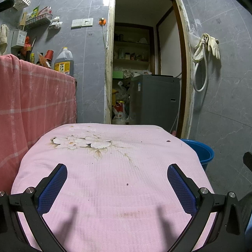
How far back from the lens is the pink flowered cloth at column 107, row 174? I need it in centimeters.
18.7cm.

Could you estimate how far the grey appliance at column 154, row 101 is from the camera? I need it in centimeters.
It's about 126.8cm away.

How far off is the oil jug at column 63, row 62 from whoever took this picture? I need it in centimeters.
63.6cm, roughly.

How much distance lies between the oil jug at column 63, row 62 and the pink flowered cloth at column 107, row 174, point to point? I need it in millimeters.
I get 782mm.

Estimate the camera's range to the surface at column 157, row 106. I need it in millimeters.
Close to 1289mm.

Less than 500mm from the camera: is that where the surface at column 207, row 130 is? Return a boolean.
False

